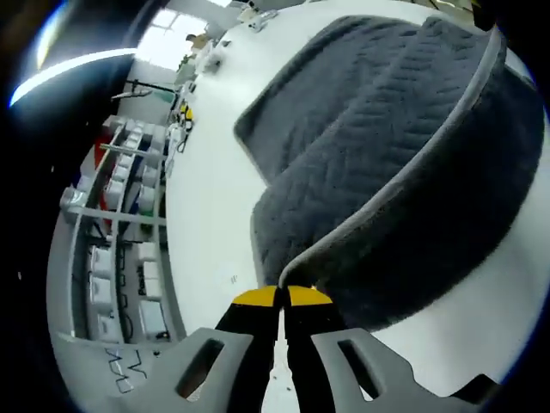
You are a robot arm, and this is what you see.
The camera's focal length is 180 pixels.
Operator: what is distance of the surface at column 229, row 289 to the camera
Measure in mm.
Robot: Estimated at 326 mm.
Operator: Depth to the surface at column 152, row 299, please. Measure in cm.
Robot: I'd say 152.2 cm.
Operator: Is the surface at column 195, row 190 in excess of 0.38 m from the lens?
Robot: Yes.
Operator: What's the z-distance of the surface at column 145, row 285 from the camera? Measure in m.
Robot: The camera is 1.547 m from the surface at column 145, row 285.
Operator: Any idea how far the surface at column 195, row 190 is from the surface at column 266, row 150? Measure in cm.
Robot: Close to 36.5 cm.
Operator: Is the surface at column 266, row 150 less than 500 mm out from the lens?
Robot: Yes.
